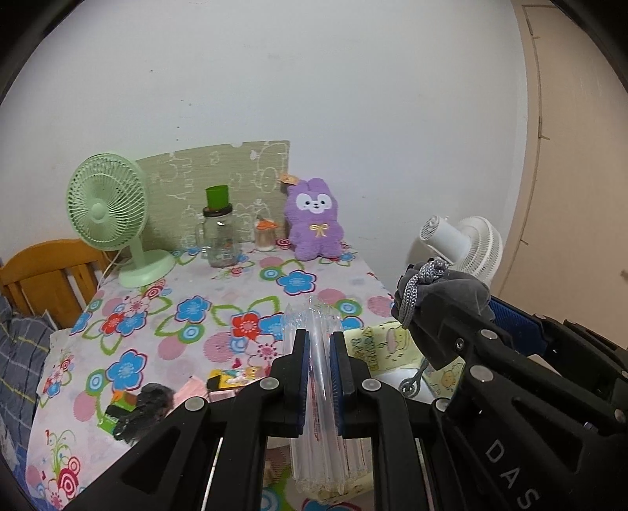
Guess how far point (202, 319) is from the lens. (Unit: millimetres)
391 mm, roughly.
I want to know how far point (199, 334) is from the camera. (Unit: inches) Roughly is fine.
14 in from the camera.
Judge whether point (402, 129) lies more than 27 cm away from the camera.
Yes.
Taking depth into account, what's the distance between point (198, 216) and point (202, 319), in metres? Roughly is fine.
Close to 0.34 m.
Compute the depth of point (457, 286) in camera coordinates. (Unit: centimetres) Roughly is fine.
11 cm, roughly.
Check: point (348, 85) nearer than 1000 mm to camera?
Yes.
